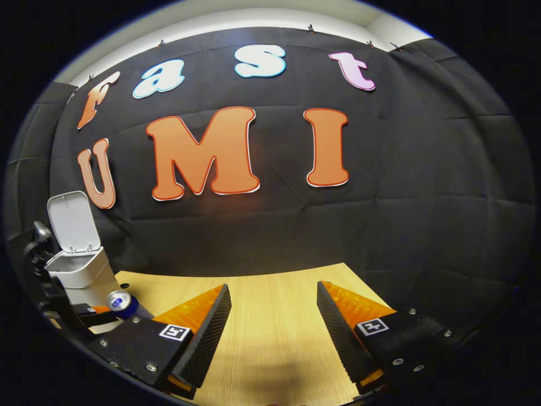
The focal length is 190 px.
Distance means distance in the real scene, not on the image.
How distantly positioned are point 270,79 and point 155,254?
2.854ft

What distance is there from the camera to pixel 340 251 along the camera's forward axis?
0.677 m

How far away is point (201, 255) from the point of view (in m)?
0.607

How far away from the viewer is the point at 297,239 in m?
0.638

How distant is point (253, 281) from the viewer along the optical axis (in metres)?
0.623

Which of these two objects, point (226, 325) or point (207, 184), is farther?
point (207, 184)

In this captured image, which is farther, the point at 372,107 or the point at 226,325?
the point at 372,107

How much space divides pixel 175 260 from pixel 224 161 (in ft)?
1.520

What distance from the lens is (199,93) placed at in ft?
1.606

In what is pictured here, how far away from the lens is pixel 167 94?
473 mm

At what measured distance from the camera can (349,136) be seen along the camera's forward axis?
0.573 m

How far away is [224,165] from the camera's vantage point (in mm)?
539

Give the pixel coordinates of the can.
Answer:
[122,302]

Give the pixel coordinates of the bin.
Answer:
(80, 270)

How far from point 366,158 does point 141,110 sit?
0.884 meters

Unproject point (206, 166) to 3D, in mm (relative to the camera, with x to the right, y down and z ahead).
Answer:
(-200, -131, 532)

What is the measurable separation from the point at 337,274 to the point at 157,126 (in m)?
0.913

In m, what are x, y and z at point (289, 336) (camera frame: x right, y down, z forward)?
(0.051, 0.380, 0.336)

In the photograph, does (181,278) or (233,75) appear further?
(181,278)
